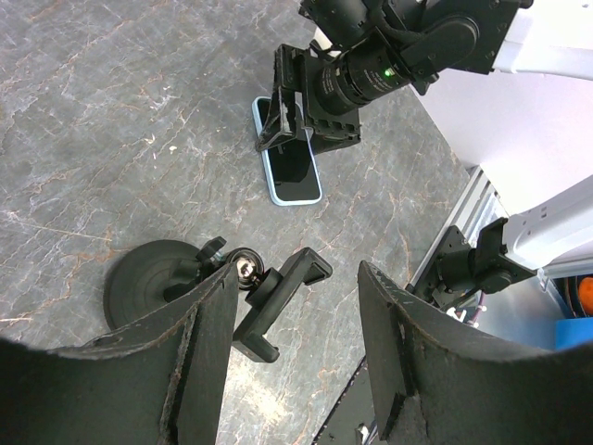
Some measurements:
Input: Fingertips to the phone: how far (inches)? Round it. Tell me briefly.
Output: Estimated at 13 inches.
